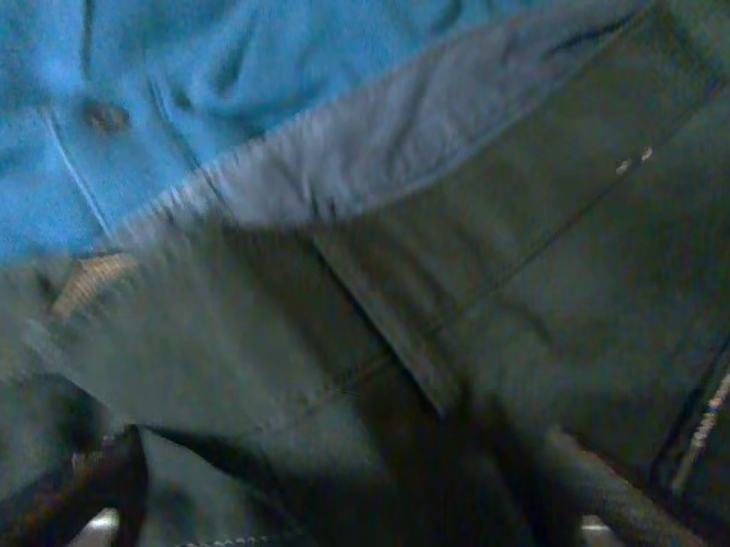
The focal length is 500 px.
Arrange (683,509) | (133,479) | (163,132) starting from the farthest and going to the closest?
(163,132)
(133,479)
(683,509)

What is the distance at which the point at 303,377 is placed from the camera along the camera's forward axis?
11.4 cm

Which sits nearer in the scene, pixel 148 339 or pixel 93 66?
pixel 148 339

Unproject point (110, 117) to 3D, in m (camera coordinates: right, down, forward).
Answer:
(-0.083, -0.051, 0.159)

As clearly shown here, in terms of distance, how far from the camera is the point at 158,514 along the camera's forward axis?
108mm

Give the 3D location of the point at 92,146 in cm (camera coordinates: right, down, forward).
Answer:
(-8.7, -4.0, 15.4)

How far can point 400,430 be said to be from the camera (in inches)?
4.67

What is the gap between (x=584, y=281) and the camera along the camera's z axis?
136mm

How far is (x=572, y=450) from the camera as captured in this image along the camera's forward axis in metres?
0.085

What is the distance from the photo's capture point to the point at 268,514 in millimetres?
111

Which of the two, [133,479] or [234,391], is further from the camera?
[234,391]

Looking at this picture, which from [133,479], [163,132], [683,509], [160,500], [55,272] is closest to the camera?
[683,509]

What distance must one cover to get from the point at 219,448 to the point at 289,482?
19mm

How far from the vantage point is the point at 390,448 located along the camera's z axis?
116mm

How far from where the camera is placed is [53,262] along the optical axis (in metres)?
0.138

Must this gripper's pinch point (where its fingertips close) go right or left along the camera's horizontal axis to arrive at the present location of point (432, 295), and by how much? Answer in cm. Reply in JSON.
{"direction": "right", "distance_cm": 2.0}

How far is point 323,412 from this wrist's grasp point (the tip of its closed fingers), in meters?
0.021

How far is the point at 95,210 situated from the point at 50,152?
2.8 centimetres

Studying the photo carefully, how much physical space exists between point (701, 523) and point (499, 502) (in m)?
0.060

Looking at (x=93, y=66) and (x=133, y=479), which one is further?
(x=93, y=66)

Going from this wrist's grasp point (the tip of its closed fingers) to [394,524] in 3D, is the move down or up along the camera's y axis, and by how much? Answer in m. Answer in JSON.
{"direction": "down", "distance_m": 0.022}

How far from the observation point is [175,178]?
152 mm

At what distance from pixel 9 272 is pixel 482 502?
0.462 ft

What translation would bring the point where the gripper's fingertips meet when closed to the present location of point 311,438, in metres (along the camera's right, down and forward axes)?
(-0.010, 0.003, 0.018)

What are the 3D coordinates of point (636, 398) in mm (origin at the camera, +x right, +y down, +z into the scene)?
(70, 32, 127)

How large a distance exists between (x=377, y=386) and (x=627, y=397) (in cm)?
6.5

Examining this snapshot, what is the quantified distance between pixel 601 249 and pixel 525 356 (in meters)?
0.043
